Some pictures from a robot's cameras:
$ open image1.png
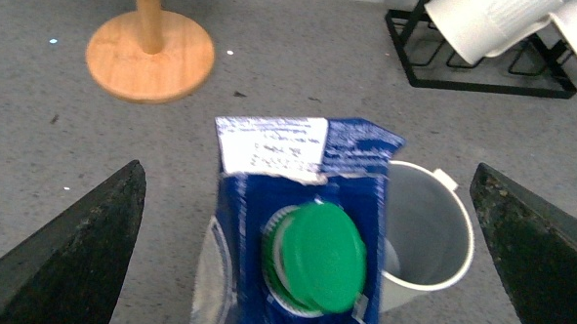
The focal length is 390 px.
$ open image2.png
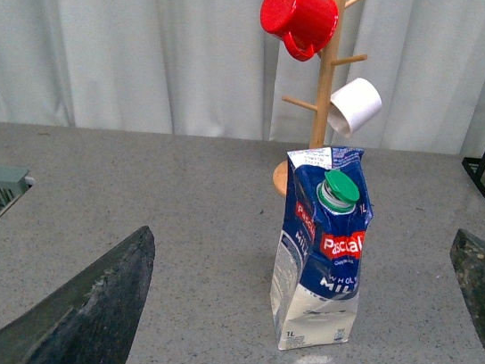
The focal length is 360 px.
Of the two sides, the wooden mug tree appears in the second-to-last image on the left.
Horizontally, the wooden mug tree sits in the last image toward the right.
